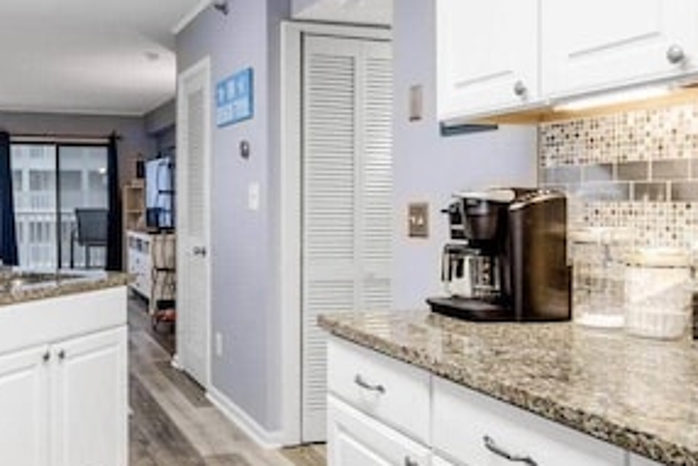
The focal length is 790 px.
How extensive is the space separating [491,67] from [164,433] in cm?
271

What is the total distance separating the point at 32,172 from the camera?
10.0 meters

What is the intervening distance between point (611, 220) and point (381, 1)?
1.79 m

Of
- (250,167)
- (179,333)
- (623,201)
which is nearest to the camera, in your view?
(623,201)

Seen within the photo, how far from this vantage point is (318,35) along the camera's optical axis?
3.75 m

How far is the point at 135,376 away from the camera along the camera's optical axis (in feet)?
16.3

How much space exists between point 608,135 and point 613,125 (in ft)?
0.09

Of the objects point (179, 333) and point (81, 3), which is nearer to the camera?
point (81, 3)

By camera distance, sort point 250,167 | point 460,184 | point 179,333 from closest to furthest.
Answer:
point 460,184
point 250,167
point 179,333

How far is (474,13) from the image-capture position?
188 centimetres

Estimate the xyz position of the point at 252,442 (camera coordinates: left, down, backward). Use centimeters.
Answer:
(46, 98, -375)

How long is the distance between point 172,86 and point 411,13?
5.16 m

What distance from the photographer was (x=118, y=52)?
5867 millimetres

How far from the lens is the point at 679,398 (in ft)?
4.15

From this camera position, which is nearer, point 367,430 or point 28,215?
point 367,430

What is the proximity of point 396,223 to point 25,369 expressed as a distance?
1437mm

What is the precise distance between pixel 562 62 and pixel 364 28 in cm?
234

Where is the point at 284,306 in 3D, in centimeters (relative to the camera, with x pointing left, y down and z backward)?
(31, 33, -367)

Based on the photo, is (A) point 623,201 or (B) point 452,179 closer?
(A) point 623,201

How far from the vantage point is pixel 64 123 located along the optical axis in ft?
32.3

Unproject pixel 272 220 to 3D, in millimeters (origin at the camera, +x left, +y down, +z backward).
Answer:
(366, -61, -3660)

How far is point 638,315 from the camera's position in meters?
1.79

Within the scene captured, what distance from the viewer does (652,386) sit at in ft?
4.40
